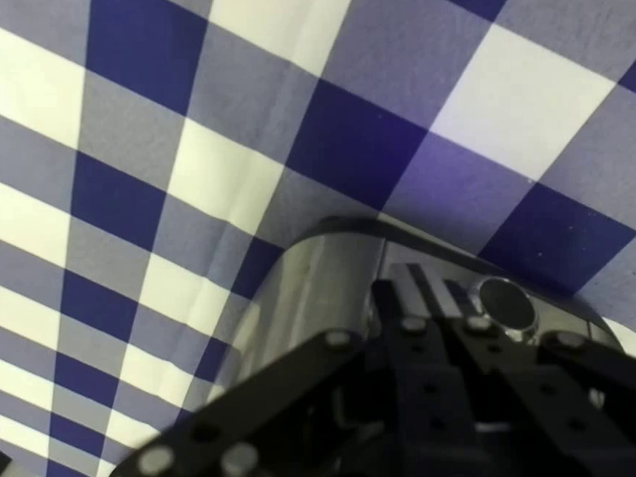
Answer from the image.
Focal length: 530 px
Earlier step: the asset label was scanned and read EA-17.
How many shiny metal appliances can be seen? Just one
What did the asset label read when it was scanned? EA-17
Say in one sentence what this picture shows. A close view from above of a shiny metal appliance, possibly a toaster, on a blue and white checked cloth, with a dark gripper in front of it.
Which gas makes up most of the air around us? Nitrogen
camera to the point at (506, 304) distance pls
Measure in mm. 192mm.
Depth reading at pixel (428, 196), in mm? 214mm.
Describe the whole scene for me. The camera looks down at a surface covered in a checked pattern of dark blue, greyish blue and white. A silver object with rounded corners and a round dark part with a shiny rim sits at the lower part of the view. Blurry black gripper parts with metal screws cover much of it.
